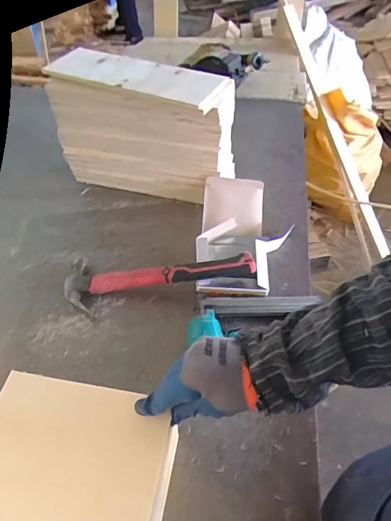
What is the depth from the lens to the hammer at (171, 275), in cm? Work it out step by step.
Edges: (64, 282), (256, 275)
Actual size across the view: about 34.1 cm
Apparent size = sqrt((256 - 64)^2 + (282 - 275)^2) = 192 px
Focal length: about 410 px
Depth = focal length * actual size / apparent size = 410 * 34.1 / 192 = 72.8 cm
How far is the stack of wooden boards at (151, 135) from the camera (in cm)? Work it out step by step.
Edges: (44, 86), (233, 121)
Actual size across the view: about 40.8 cm
Apparent size = sqrt((233 - 44)^2 + (121 - 86)^2) = 192 px
Depth = focal length * actual size / apparent size = 410 * 40.8 / 192 = 87.1 cm
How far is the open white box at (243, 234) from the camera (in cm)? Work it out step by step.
Edges: (241, 179), (241, 296)
Actual size across the view: about 22.5 cm
Apparent size = 296 - 179 = 117 px
Depth = focal length * actual size / apparent size = 410 * 22.5 / 117 = 78.8 cm
